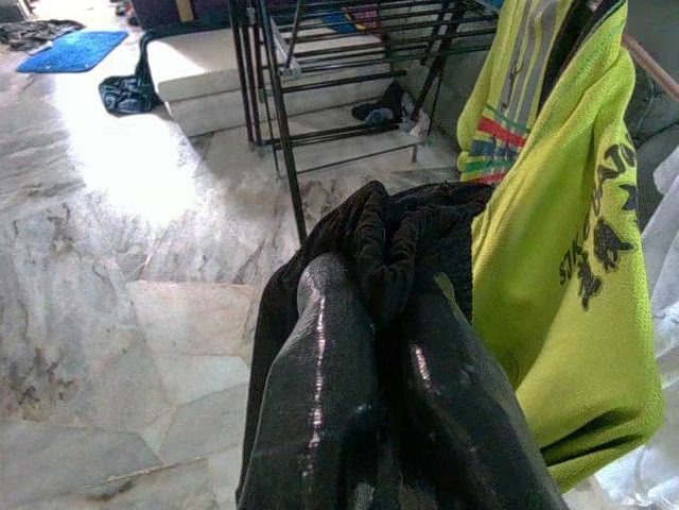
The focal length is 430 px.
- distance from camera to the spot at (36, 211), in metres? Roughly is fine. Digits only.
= 1.20
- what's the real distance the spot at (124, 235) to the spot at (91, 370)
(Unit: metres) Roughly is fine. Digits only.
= 0.39
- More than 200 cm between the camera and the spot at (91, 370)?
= No
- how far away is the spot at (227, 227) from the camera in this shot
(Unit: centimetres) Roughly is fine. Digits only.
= 115
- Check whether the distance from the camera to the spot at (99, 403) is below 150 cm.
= Yes
